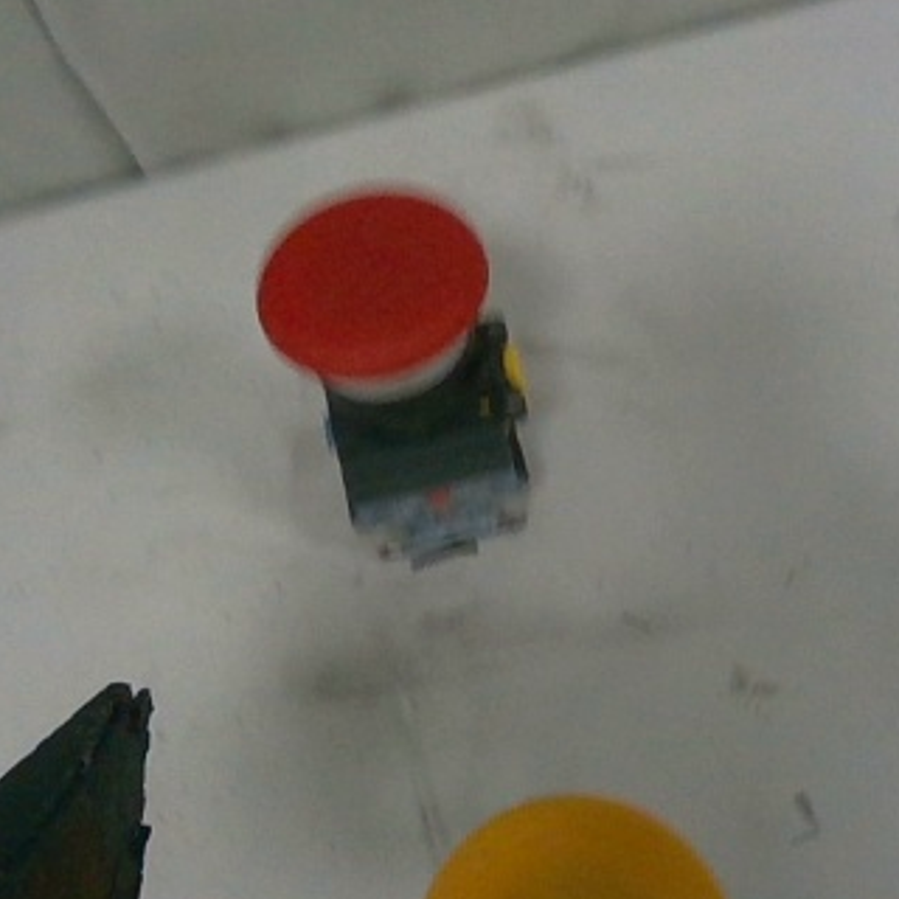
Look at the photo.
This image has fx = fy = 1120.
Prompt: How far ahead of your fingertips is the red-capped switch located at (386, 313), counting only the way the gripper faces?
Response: 3.4 in.

